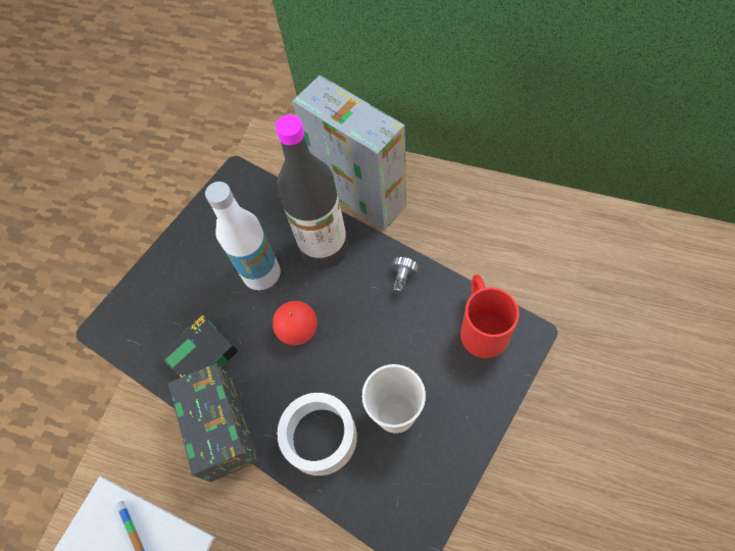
Prompt: Distance of point (106,393) from the lens?
(A) 176.5 cm (B) 361.0 cm
Response: A

Prompt: The bottle at (243,239) is how far from the camera?
(A) 8.7 cm (B) 38.0 cm (C) 79.5 cm (D) 18.2 cm
Response: C

Prompt: is point (237,55) behind point (322,102) depth-wise
(A) No (B) Yes
Response: B

Prompt: The bolt at (402,271) — depth?
(A) 89.4 cm (B) 135.2 cm (C) 204.2 cm (D) 308.6 cm
Response: A

Prompt: What depth would a depth sensor at the camera report for the cup at (394,397)?
(A) 83.9 cm (B) 119.1 cm
Response: A

Prompt: Is point (19,184) further away from the camera than point (241,332)?
(A) No (B) Yes
Response: B

